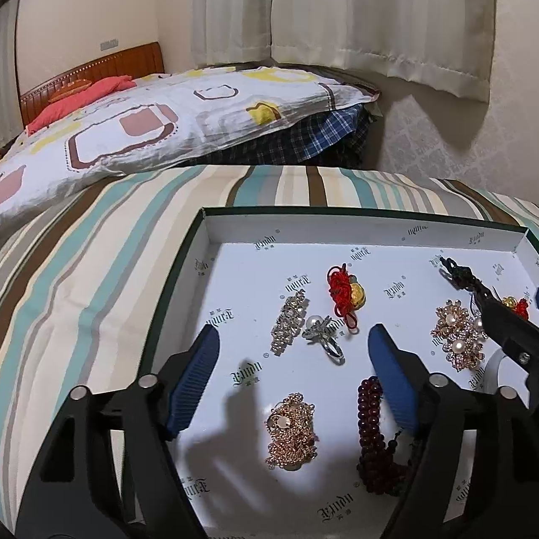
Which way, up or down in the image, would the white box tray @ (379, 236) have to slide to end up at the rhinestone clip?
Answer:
down
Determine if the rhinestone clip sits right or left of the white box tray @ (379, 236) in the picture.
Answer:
left
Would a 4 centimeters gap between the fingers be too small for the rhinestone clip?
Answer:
Nope.
